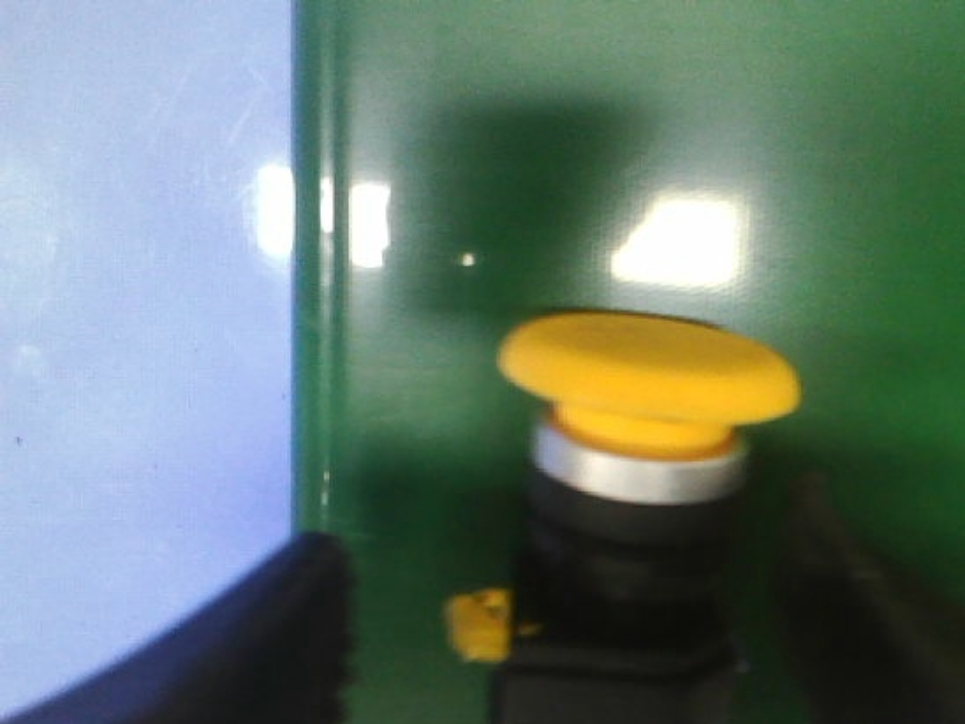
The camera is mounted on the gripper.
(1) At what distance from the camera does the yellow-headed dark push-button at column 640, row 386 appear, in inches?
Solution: 4.6 inches
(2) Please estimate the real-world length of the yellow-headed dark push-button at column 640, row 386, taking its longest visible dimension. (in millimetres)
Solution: 44 millimetres
